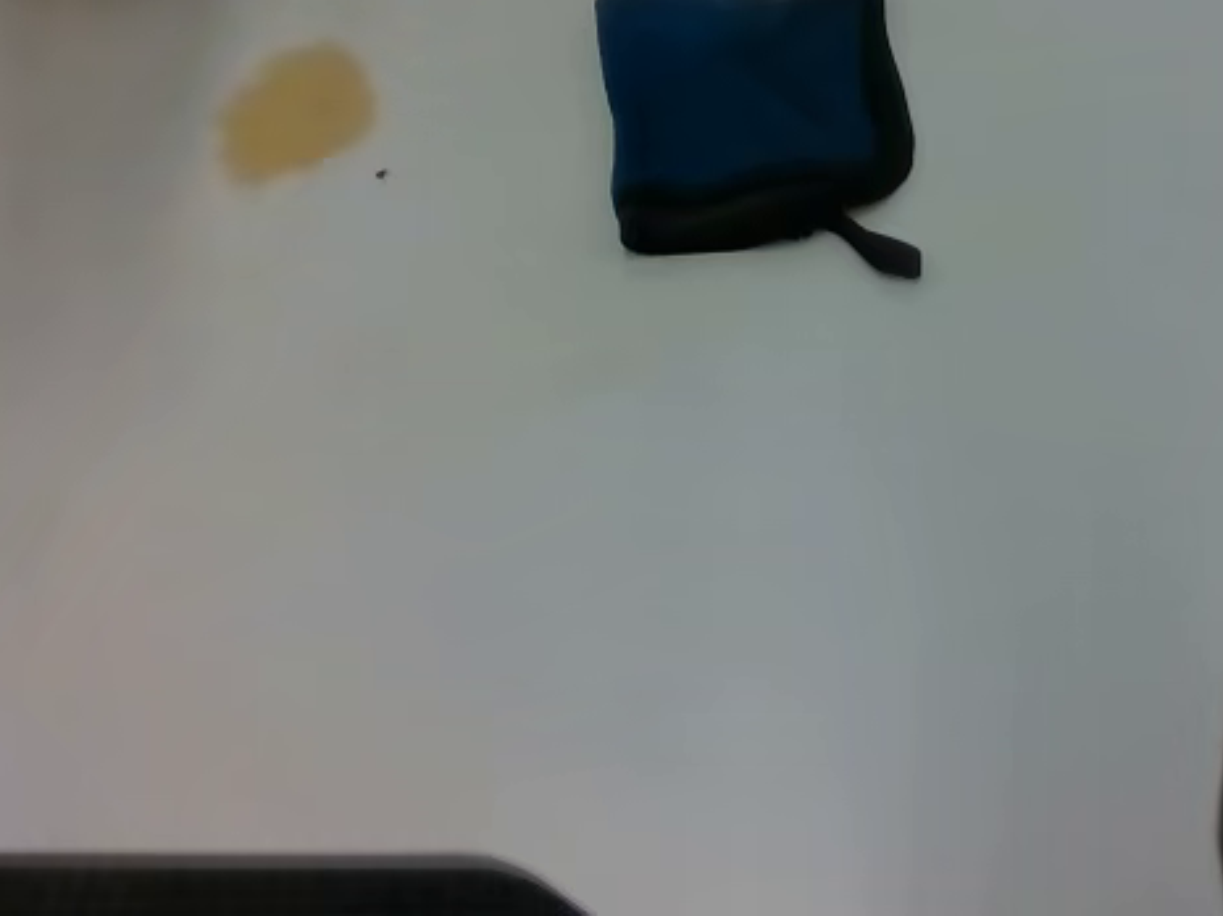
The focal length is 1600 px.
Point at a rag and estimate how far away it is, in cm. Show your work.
Position in the image: (753, 117)
Edges: (614, 140), (910, 121)
Size in the image = sqrt((910 - 614)^2 + (140 - 121)^2) = 297 px
Actual size: about 10.6 cm
Distance from the camera = focal length * actual size / size in the image = 1600 * 10.6 / 297 = 57.1 cm
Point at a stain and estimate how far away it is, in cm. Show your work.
Position in the image: (298, 111)
Edges: (216, 136), (371, 85)
Size in the image = sqrt((371 - 216)^2 + (136 - 85)^2) = 163 px
Actual size: about 5.9 cm
Distance from the camera = focal length * actual size / size in the image = 1600 * 5.9 / 163 = 57.9 cm
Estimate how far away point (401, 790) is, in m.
0.461
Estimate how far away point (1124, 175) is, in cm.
56.6
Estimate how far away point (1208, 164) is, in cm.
56.7
